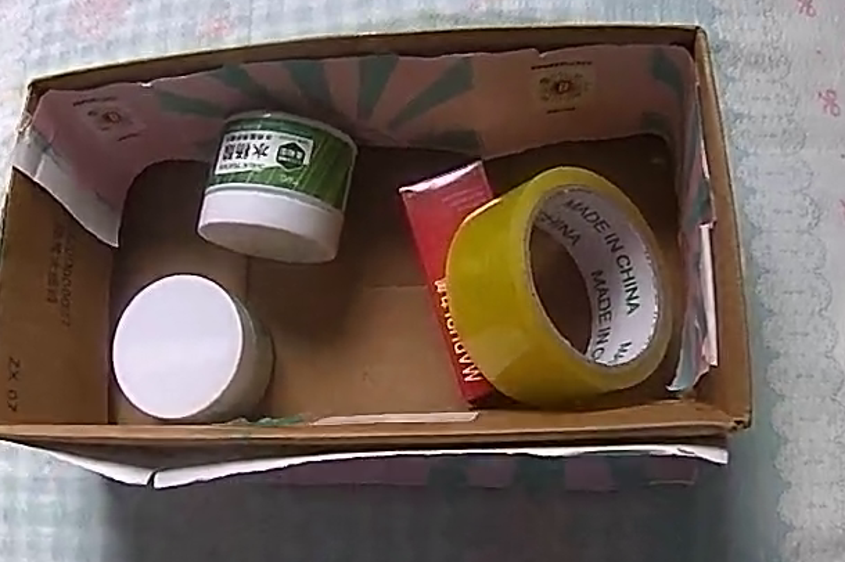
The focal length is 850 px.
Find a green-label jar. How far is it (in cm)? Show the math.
Position in the image: (277, 187)
Opposite edges: (210, 174), (346, 201)
Apparent size = sqrt((346 - 210)**2 + (201 - 174)**2) = 139 px
True size ~ 6.5 cm
Distance from the camera = focal length * true size / apparent size = 850 * 6.5 / 139 = 39.7 cm
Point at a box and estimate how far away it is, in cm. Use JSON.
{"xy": [17, 319], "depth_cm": 34.9}
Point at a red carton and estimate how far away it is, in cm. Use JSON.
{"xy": [438, 222], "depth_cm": 38.1}
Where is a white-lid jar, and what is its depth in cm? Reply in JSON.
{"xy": [184, 348], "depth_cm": 37.9}
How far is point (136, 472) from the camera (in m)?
0.329
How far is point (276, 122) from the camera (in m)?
0.367
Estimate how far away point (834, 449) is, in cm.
38.1
